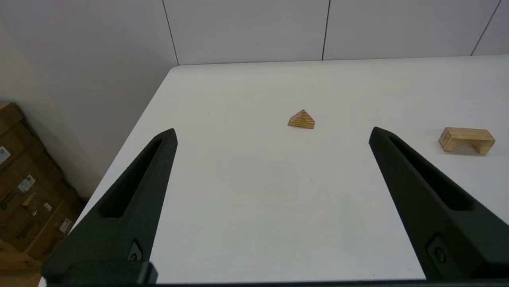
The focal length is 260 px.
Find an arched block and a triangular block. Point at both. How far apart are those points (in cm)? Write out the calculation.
Arched block: pixel (467, 139), depth ≈ 39.2 cm
Triangular block: pixel (302, 119), depth ≈ 47.9 cm
Difference in the image plane ≈ 24.4 cm
Depth difference = 47.9 - 39.2 = 8.7 cm
Distance = √(difference in the image plane² + depth difference²) = √(24.4² + 8.7²) = 25.9 cm
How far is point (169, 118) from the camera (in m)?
0.52
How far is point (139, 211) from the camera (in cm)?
7.4
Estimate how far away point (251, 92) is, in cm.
58.3
